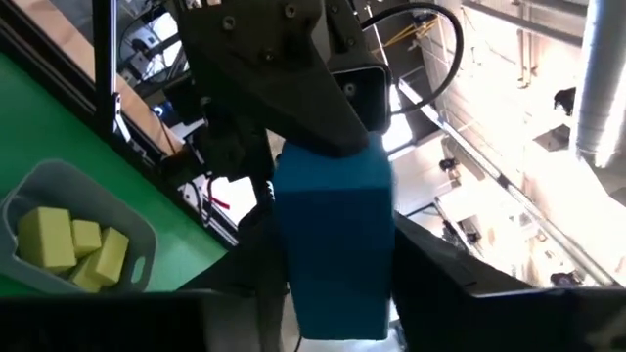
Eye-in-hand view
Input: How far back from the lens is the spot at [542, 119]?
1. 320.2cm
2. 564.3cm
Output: 1.
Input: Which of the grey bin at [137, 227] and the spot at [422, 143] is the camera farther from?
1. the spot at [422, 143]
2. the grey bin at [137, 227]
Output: 1.
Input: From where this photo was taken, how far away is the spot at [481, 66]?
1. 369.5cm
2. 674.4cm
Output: 1.
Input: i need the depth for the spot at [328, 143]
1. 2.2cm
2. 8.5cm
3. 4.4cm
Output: 2.
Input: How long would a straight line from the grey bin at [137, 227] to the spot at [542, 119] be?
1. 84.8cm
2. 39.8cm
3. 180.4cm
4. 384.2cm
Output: 4.
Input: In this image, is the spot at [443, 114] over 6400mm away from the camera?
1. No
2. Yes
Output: 1.
